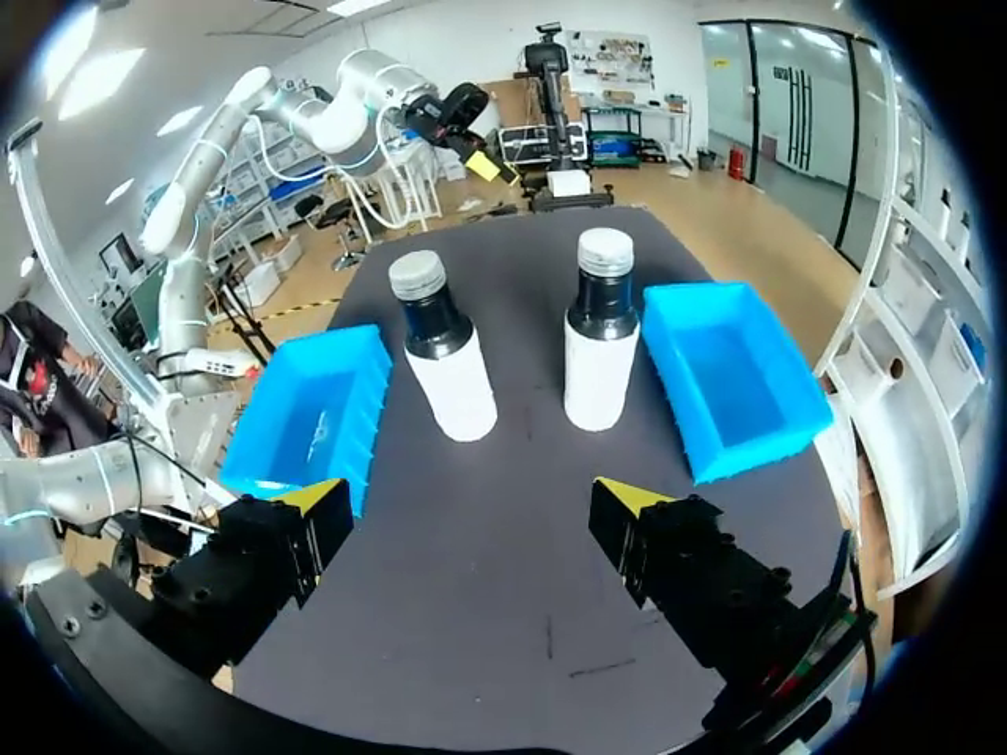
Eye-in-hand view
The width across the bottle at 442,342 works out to 2.3 inches.
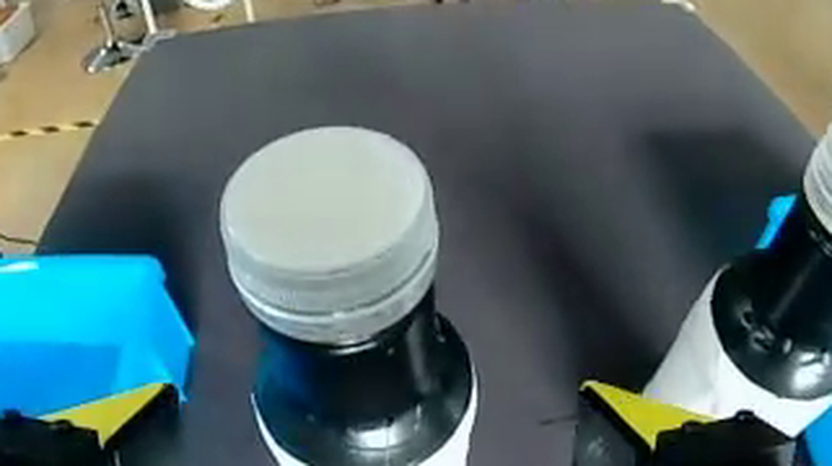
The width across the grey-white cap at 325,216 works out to 1.4 inches.
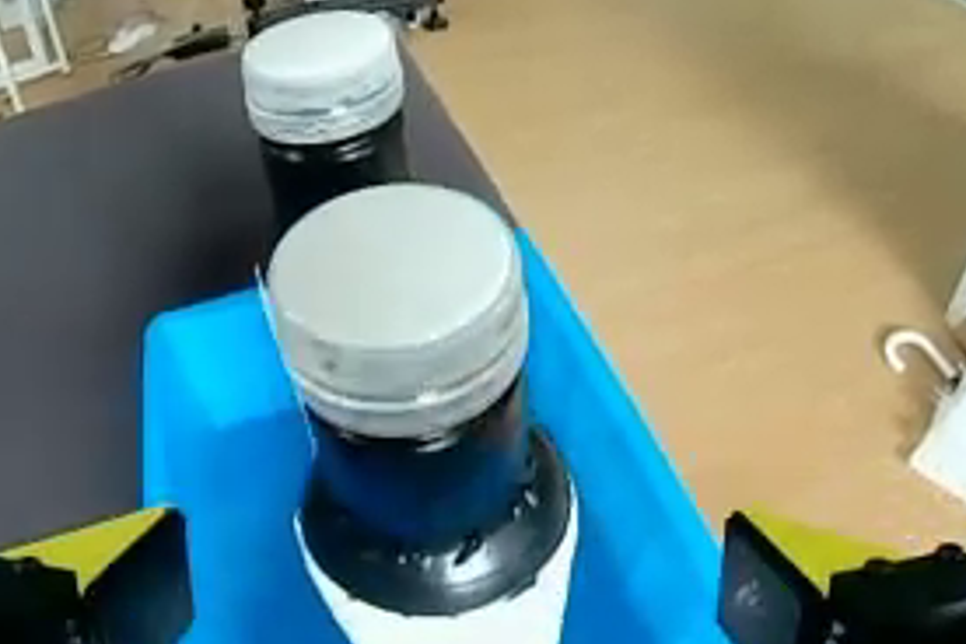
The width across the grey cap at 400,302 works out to 1.5 inches.
